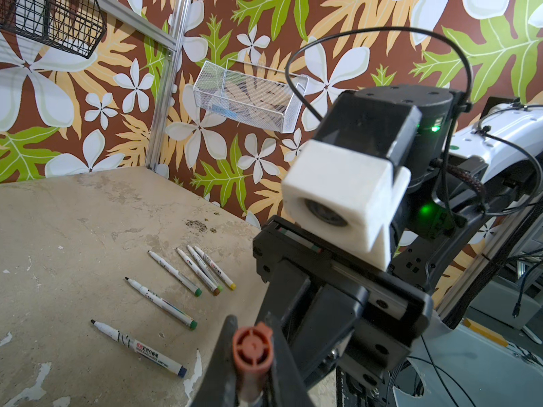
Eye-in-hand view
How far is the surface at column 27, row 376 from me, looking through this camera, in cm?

I'd say 20.5 centimeters.

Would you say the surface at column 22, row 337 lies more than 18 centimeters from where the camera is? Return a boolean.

True

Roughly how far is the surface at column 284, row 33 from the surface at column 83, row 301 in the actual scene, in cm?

The distance is about 71.2 centimeters.

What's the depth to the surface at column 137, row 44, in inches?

About 23.6 inches from the camera.

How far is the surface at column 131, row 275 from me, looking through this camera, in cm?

Depth: 35.8 centimeters.

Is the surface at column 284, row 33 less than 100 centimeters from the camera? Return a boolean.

True

